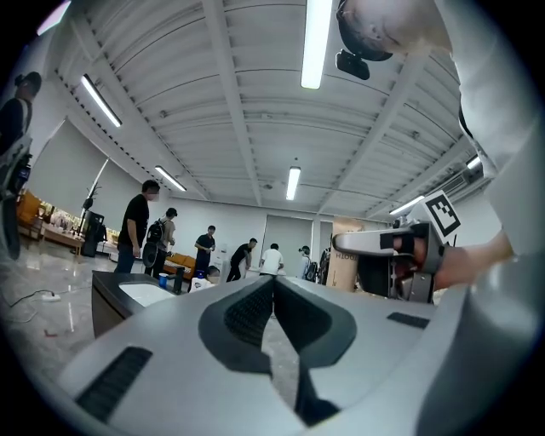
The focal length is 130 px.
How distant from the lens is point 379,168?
2027 millimetres

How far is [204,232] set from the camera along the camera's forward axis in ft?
13.263

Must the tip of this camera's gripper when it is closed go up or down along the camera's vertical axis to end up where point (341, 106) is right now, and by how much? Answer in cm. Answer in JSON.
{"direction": "up", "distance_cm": 144.6}

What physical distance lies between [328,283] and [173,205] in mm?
5800

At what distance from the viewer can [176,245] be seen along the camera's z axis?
12.714 ft

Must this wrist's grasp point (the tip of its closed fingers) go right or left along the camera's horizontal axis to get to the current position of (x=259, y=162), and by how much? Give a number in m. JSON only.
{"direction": "left", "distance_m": 0.261}

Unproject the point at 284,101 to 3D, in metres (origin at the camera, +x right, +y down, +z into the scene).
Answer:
(0.170, -1.462, 1.325)

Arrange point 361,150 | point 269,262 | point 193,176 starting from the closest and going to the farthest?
point 361,150, point 269,262, point 193,176

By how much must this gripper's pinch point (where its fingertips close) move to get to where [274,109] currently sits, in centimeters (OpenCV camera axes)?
(3.3, -149.1, 133.7)

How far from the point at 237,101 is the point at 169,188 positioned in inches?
185.96

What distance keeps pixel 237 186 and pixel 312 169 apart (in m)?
2.147

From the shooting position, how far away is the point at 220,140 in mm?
2046

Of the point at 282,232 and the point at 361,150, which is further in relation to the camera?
the point at 282,232

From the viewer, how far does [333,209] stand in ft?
13.457

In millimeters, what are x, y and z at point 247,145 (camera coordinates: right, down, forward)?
(-414, -1205, 2017)

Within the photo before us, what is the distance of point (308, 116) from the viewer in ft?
4.819

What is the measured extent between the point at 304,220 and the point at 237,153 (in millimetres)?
2985

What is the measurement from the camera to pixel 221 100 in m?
1.349

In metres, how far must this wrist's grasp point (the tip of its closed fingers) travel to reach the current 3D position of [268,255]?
2.803

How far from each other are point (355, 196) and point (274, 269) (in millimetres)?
2856

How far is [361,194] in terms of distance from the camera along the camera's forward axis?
2.898m

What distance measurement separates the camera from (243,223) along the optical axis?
13.710ft

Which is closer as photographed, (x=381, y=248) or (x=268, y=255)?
(x=381, y=248)

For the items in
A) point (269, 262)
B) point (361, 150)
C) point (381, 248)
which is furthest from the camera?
point (269, 262)

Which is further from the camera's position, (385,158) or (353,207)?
(353,207)

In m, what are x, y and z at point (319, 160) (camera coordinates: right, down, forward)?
(0.907, -1.041, 2.234)

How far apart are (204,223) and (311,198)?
360.2 centimetres
